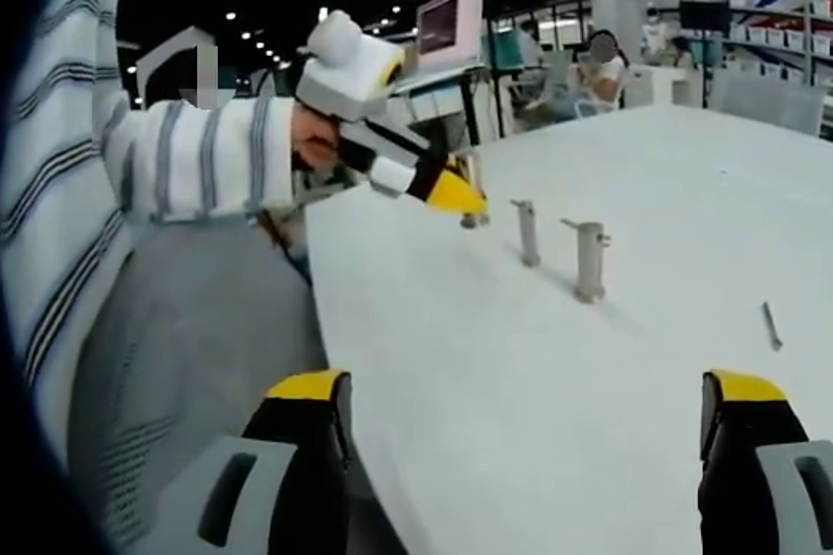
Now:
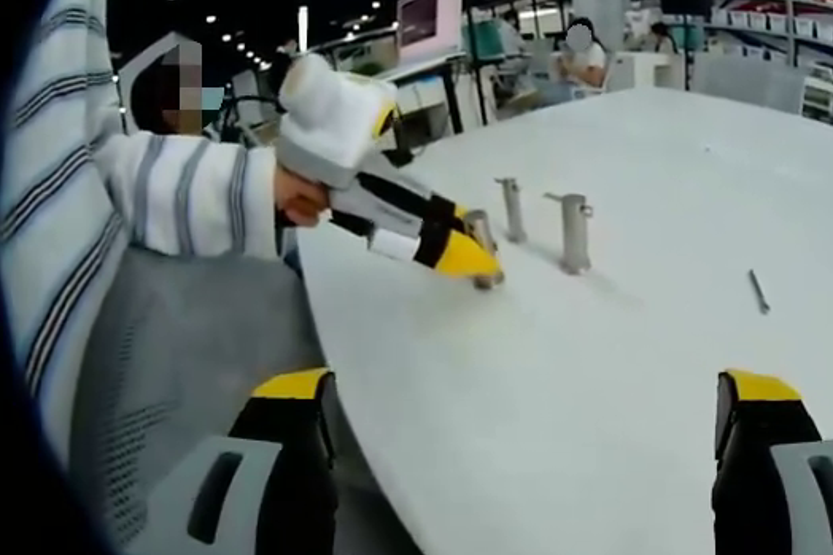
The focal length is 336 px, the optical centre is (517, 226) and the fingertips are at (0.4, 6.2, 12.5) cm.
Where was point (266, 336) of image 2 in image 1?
[272, 346]
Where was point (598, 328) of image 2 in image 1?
[608, 358]
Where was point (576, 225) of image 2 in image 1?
[592, 254]
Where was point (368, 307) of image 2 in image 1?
[376, 321]
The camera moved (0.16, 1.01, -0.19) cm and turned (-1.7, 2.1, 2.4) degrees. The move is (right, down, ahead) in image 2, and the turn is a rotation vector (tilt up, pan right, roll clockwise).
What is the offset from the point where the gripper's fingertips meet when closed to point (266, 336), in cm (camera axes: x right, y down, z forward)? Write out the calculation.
Match in image 1: (272, 346)
Lens distortion: too large to triangulate
Depth by eye: about 21.6 cm
Right of the camera: about -21.4 cm
Down from the camera: about 9.4 cm
Offset = (right, down, depth) - fingertips = (-21.4, 9.4, 21.6) - (0.4, 6.2, 12.5) = (-21.8, 3.2, 9.1) cm
Between the fingers? no
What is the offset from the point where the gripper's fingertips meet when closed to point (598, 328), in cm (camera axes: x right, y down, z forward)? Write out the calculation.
Match in image 1: (608, 358)
Lens distortion: too large to triangulate
Depth by eye: about 21.8 cm
Right of the camera: about 5.5 cm
Down from the camera: about 7.0 cm
Offset = (right, down, depth) - fingertips = (5.5, 7.0, 21.8) - (0.4, 6.2, 12.5) = (5.1, 0.8, 9.3) cm
Between the fingers? no
